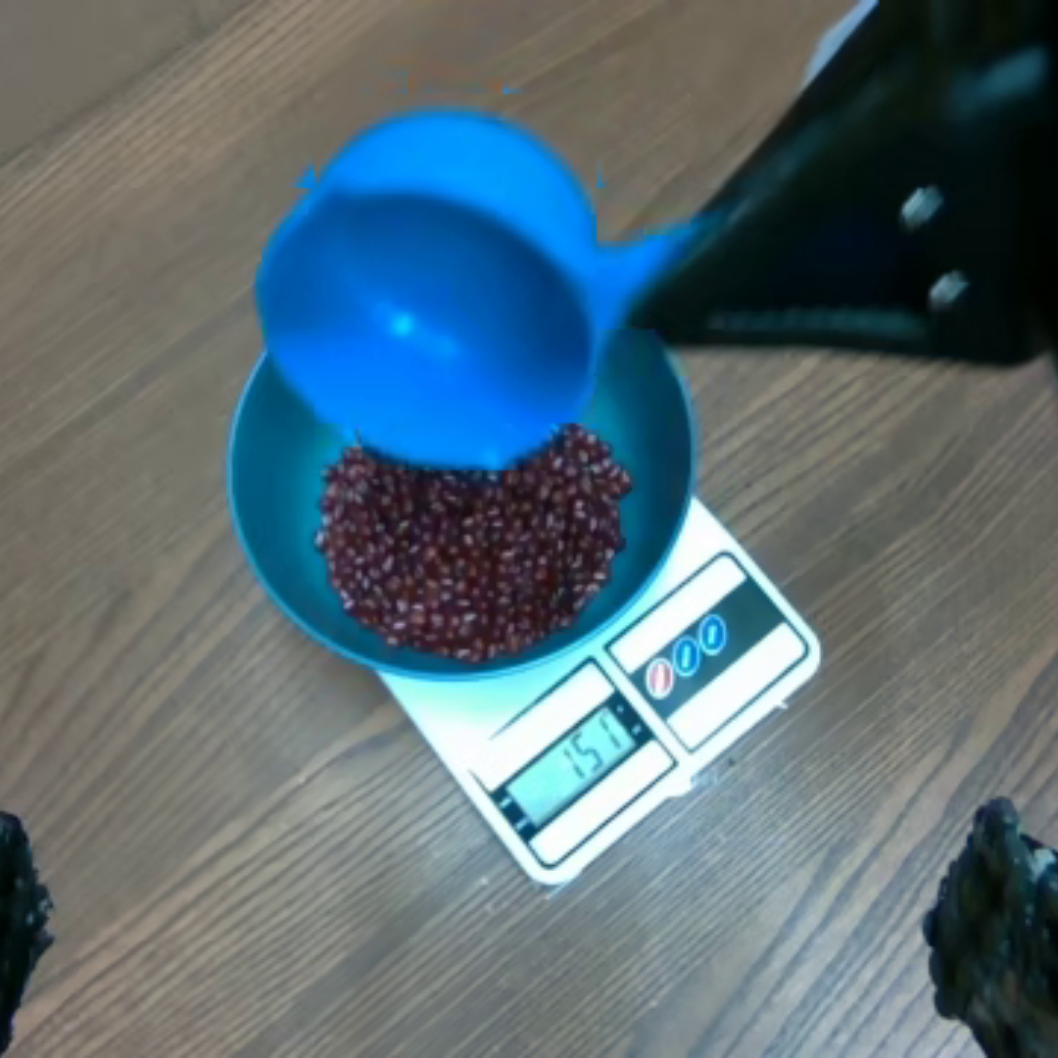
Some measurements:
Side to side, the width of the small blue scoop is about 79 millimetres.
